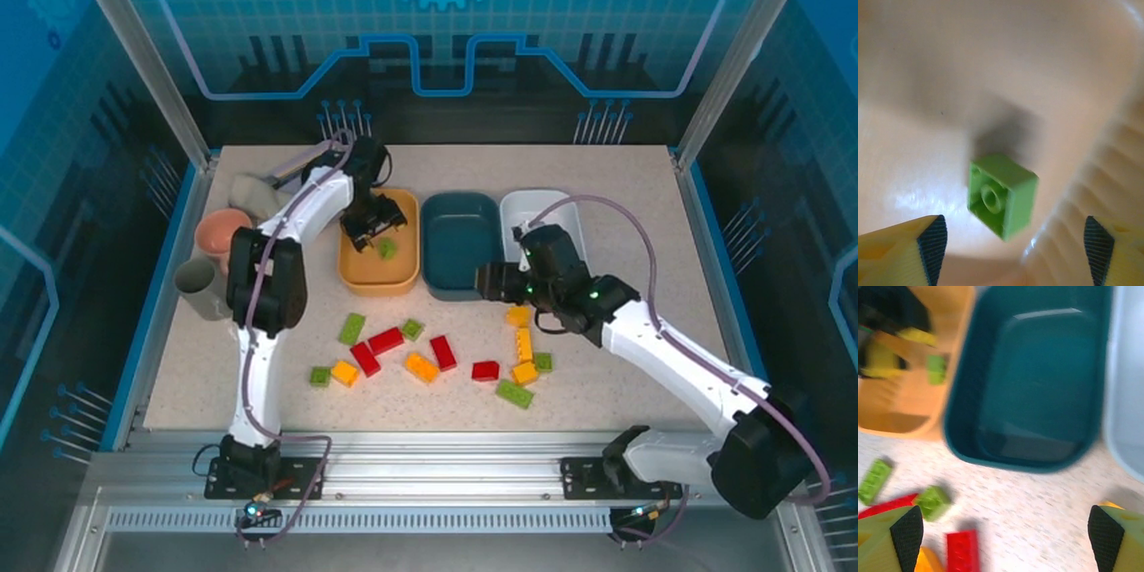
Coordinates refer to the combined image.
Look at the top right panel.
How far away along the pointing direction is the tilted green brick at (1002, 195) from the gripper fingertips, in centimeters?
About 2.2 cm.

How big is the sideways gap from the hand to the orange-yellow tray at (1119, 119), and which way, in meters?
0.059 m right.

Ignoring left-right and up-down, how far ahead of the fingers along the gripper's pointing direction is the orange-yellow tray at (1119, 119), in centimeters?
About 5.8 cm.

